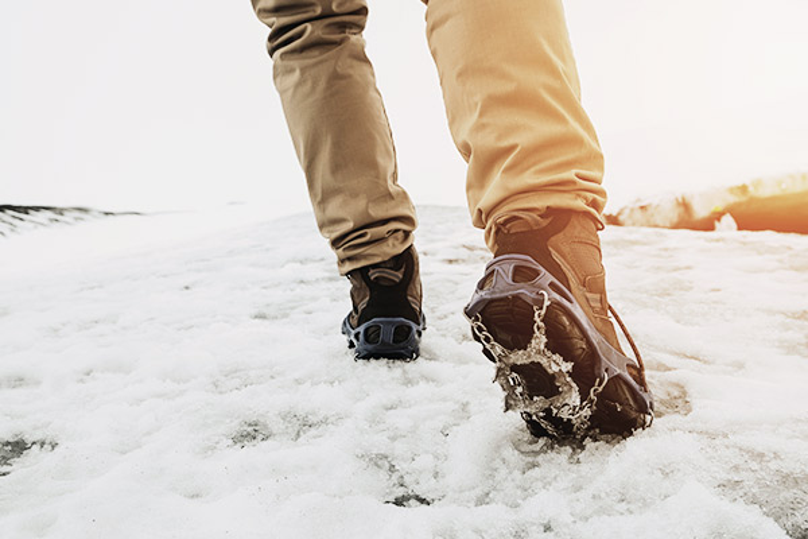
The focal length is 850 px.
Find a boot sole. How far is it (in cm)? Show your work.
Pixel: (562, 341)
Edges: (486, 267), (636, 429)
Apparent size = √((636 - 486)² + (429 - 267)²) = 221 px
Actual size ≈ 20.5 cm
Distance from the camera = focal length · actual size / apparent size = 850 · 20.5 / 221 = 78.8 cm
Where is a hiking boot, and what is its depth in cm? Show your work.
Pixel: (556, 329)
Edges: (516, 213), (594, 431)
Apparent size = √((594 - 516)² + (431 - 213)²) = 232 px
Actual size ≈ 22.1 cm
Distance from the camera = focal length · actual size / apparent size = 850 · 22.1 / 232 = 81.0 cm
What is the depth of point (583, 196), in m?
0.853
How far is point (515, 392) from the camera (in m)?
0.837
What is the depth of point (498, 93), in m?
0.841
